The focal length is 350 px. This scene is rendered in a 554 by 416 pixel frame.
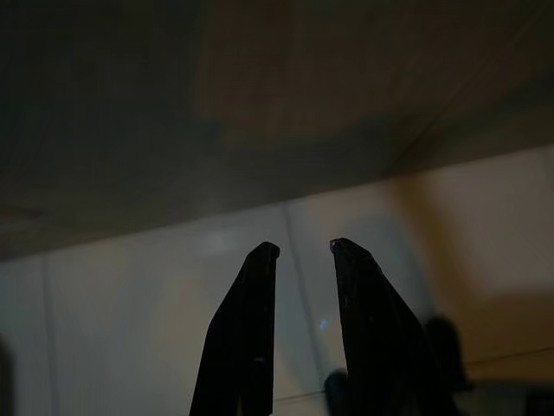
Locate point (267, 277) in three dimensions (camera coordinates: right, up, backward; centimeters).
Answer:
(-0.3, -1.8, -9.0)

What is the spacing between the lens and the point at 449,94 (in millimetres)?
334

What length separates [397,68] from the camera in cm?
26.6

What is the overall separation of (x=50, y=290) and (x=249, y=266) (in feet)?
2.709

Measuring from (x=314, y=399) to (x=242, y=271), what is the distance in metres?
0.645

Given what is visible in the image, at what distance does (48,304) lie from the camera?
2.420 ft

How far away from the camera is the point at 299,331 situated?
2.159 ft

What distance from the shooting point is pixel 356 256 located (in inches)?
3.71

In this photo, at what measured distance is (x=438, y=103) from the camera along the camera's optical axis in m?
0.350

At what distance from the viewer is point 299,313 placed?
2.176ft

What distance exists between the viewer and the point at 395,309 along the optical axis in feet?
0.255

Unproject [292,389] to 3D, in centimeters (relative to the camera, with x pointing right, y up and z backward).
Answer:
(2.1, -33.7, -64.5)

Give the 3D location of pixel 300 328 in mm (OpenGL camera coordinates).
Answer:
(38, -228, -659)

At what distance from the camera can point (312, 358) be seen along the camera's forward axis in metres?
0.651
